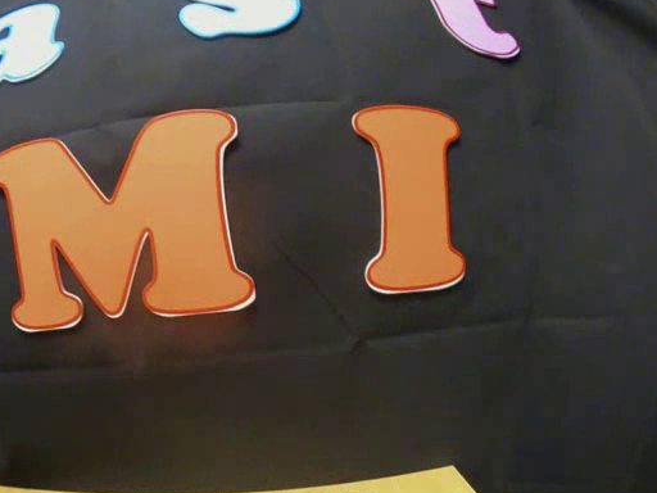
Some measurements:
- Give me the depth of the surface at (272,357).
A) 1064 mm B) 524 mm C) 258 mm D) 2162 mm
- B
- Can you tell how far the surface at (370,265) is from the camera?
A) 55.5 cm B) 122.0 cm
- A
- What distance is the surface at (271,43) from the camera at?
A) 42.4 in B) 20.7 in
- B
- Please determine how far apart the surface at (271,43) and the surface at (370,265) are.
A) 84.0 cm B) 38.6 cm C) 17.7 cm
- B
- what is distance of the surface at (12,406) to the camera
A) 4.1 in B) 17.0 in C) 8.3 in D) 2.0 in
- B
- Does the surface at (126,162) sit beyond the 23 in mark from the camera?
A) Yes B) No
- B
